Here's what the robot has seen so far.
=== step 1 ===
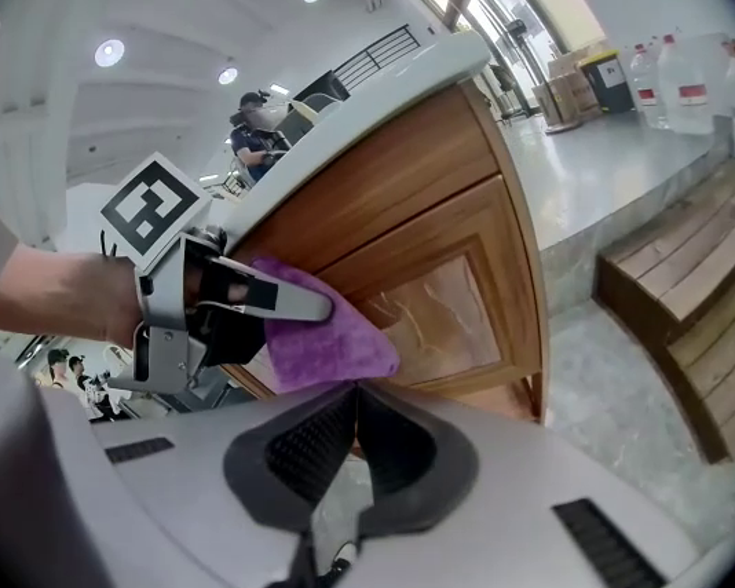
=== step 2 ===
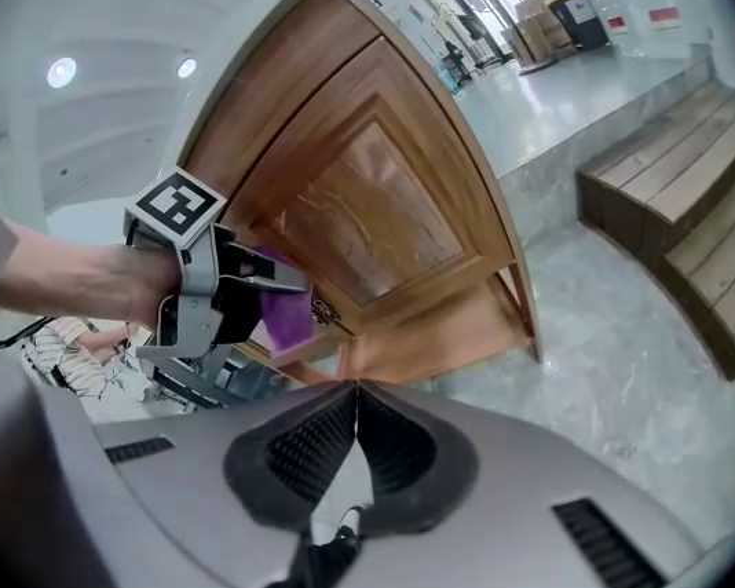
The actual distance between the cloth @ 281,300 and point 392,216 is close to 6.2 inches.
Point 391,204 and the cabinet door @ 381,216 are 0.7 inches apart.
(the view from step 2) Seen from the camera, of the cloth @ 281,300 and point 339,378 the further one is point 339,378.
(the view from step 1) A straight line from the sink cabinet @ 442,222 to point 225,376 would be 45.7 inches long.
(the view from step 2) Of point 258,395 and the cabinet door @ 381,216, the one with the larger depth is point 258,395.
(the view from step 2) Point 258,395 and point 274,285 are 40.6 inches apart.
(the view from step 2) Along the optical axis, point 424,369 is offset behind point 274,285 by 13.5 inches.
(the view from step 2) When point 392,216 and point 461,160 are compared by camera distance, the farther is point 392,216.
